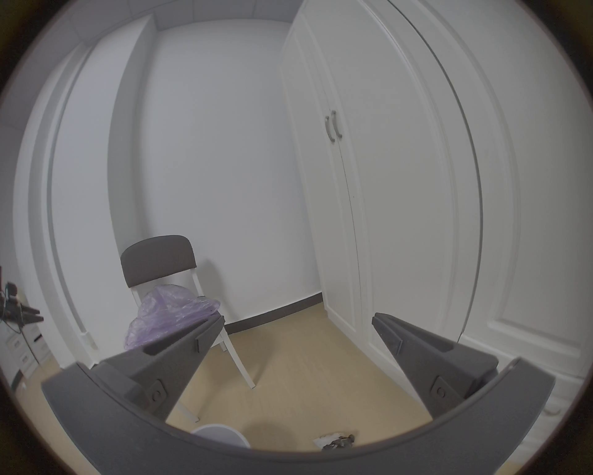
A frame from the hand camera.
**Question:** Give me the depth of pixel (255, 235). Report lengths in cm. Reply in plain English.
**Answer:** The camera sees pixel (255, 235) at a depth of 104.1 centimeters.

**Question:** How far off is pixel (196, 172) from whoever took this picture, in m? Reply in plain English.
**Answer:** The camera sees pixel (196, 172) at a depth of 0.865 meters.

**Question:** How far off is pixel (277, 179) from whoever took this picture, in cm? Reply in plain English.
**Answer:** In camera coordinates, pixel (277, 179) has a depth of 104.7 centimeters.

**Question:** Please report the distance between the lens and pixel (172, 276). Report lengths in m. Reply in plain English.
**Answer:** Looking through the camera, pixel (172, 276) is about 0.870 meters away.

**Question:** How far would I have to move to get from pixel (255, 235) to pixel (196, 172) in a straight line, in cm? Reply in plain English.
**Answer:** The 3D distance between pixel (255, 235) and pixel (196, 172) comes to 56.2 centimeters.

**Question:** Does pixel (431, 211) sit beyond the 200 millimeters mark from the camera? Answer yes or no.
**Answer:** Yes

